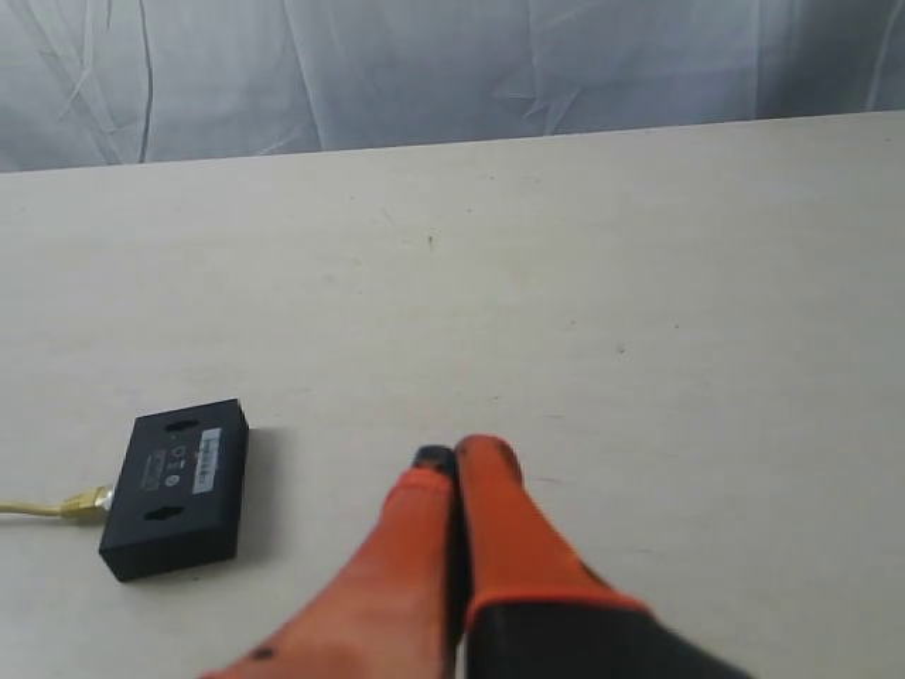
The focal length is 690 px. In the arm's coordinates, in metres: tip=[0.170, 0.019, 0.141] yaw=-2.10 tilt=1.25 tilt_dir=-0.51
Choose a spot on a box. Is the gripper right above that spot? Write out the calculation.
Box: at (178, 488)
Spot straight below the gripper: below the picture
Offset right in the picture ≈ -0.134 m
Offset up in the picture ≈ 0.129 m
Picture right, in the arm's axes = (cos(yaw), sin(yaw)) = (cos(-2.10), sin(-2.10)) = (-0.505, -0.863)
Picture up, in the arm's axes = (-sin(yaw), cos(yaw)) = (0.863, -0.505)
Move = offset right × picture right + offset up × picture up = -0.134 × (-0.505, -0.863) + 0.129 × (0.863, -0.505) = (0.179, 0.050) m
Goal = tip + move = (0.170, 0.019) + (0.179, 0.050) = (0.349, 0.069) m
Distance to move = √(0.179² + 0.050²) = 0.186 m
Lined up (within 0.02 m)? 0.186 ≥ 0.02, so no
